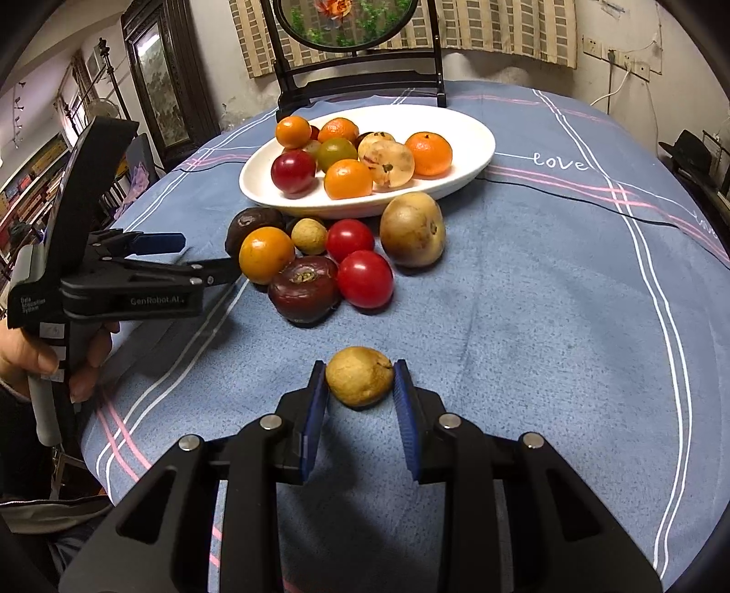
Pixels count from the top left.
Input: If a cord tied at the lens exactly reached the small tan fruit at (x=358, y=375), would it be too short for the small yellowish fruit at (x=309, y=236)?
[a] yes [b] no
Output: a
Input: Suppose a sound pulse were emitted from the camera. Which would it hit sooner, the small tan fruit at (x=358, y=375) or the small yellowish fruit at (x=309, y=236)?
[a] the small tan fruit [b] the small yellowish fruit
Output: a
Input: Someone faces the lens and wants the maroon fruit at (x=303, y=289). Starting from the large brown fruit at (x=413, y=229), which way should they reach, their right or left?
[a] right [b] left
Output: a
